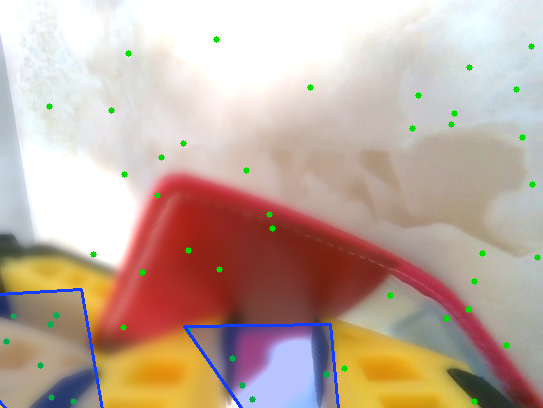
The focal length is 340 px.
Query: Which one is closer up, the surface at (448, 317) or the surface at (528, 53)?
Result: surface at (528, 53)
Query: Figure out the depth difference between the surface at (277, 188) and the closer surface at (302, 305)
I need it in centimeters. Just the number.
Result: 2.9
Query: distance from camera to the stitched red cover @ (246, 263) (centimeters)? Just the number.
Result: 8.2
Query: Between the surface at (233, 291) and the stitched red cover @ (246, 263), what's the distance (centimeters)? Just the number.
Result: 1.1
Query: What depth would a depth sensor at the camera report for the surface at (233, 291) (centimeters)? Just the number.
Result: 8.8
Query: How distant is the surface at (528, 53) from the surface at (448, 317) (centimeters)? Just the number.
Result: 6.5
